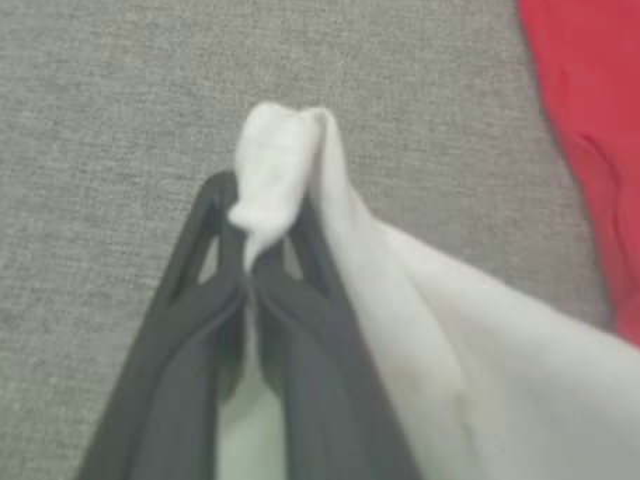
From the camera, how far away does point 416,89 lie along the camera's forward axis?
0.624 ft

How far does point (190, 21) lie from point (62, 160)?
63mm

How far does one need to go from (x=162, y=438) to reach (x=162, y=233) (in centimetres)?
9.7

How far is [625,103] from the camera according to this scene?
0.190 metres

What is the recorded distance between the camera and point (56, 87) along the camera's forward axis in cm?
17.8

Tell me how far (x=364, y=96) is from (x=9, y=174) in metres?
0.094

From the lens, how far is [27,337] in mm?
141

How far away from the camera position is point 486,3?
216mm

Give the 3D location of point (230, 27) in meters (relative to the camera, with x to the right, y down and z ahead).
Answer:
(-0.027, -0.064, 0.199)

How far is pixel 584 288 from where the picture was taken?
16.0cm

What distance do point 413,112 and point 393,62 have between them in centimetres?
2.0

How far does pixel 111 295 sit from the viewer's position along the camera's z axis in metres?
0.147

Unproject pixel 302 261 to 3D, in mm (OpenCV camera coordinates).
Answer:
(-2, 3, 86)

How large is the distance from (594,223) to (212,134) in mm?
96

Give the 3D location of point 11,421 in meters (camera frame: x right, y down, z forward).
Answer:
(-0.059, 0.034, 0.132)

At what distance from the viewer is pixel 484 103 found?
0.189m

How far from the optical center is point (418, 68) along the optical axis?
7.68 inches
